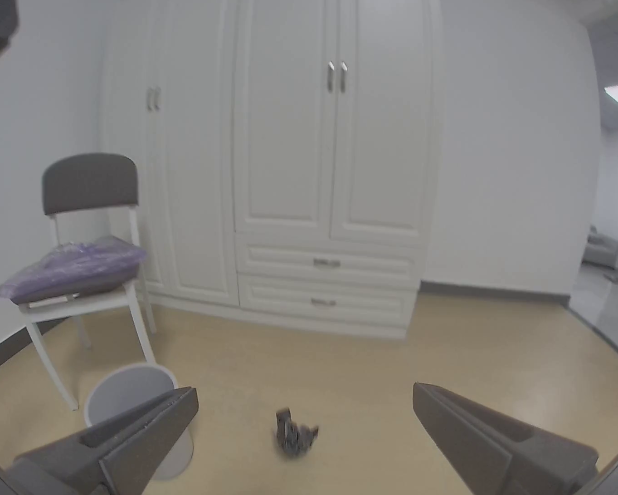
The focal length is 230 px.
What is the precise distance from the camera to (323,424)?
58.5 centimetres

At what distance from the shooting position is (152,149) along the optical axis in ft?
3.01

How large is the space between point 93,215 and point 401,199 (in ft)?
5.26

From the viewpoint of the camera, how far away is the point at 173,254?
105.2 cm

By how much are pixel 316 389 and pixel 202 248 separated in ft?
2.52

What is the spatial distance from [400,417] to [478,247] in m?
1.26

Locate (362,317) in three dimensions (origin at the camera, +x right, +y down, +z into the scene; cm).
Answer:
(23.8, 30.9, 100.3)

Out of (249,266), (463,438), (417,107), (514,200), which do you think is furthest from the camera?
(514,200)

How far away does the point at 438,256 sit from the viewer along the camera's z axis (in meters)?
1.44

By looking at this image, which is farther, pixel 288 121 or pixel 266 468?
pixel 288 121

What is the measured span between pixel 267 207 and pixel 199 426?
80.5cm

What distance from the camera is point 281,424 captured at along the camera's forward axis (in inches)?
17.62

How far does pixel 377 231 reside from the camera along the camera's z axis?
897 mm

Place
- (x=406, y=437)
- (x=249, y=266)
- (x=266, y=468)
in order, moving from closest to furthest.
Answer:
(x=266, y=468) → (x=406, y=437) → (x=249, y=266)

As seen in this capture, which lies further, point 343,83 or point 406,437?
point 343,83

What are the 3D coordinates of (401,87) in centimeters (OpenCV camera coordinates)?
(33.4, -58.5, 74.3)

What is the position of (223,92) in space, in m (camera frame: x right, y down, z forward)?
(-0.331, -0.623, 0.820)

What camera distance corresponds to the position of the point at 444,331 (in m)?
1.08

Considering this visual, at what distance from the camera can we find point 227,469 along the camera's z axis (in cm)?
42.0

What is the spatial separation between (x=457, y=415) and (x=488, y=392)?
3.332 feet

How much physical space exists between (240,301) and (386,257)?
68.9 cm

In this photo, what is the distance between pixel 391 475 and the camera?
0.42m

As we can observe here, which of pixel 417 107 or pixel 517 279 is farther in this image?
pixel 517 279
